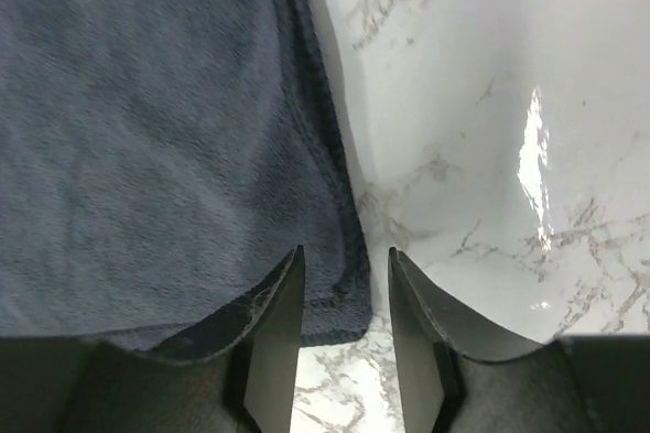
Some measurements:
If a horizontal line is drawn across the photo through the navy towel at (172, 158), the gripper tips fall below it.
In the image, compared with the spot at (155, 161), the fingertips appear lower.
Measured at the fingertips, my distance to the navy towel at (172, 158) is 78 mm.
